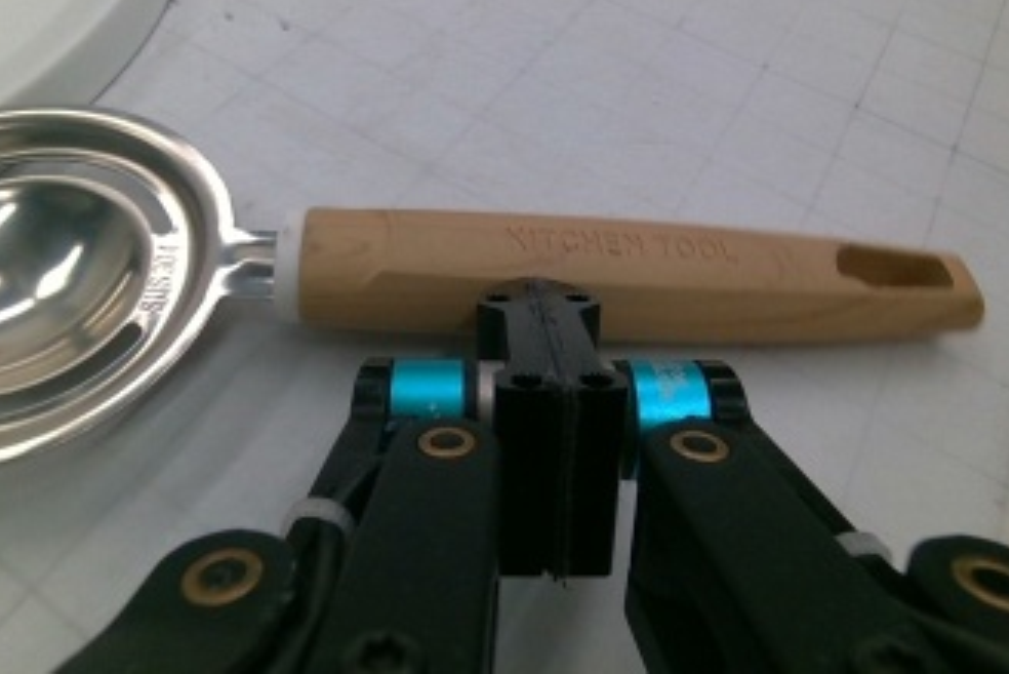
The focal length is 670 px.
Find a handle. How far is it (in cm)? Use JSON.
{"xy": [632, 278], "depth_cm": 10.9}
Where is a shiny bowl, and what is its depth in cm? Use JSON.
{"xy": [4, 306], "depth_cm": 10.9}
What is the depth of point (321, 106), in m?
0.15
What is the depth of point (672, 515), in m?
0.06
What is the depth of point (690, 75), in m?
0.16
